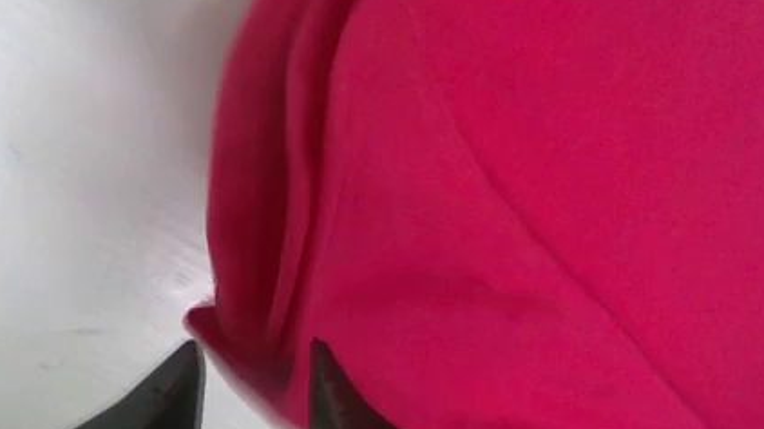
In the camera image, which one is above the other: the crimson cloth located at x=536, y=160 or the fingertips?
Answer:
The crimson cloth located at x=536, y=160
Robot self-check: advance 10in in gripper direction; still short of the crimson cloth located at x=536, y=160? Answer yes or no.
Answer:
No
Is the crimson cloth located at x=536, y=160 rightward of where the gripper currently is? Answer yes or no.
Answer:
Yes
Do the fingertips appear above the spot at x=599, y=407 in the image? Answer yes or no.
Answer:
Yes
